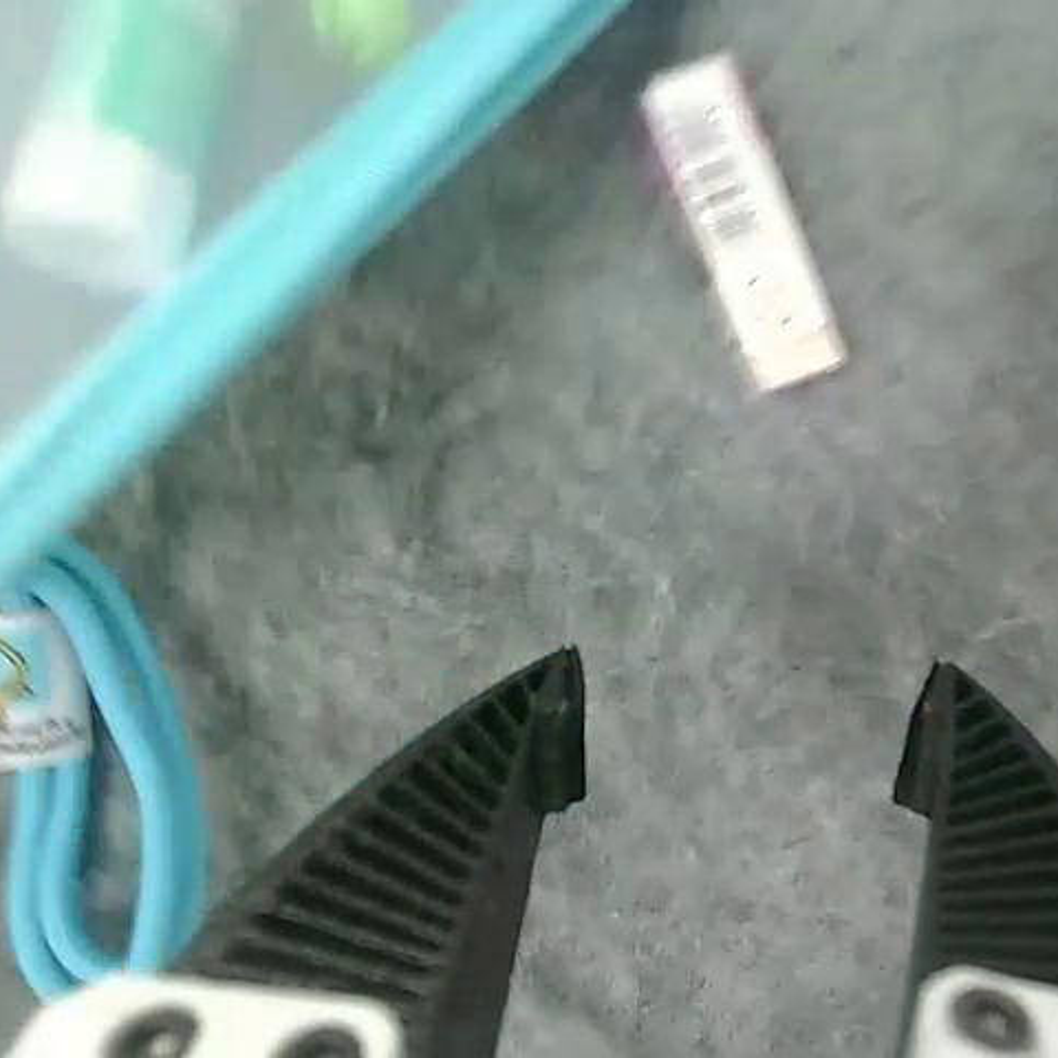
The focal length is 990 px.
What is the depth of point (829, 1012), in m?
0.204
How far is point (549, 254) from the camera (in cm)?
19.5
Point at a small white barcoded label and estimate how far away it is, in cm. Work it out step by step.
Location: (743, 219)
Opposite edges: (679, 68), (806, 378)
Size in pixels = √((806 − 679)² + (378 − 68)²) = 335 px
Real size ≈ 6.2 cm
Depth = focal length × real size / size in pixels = 990 × 6.2 / 335 = 18.3 cm
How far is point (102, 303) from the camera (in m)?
0.183
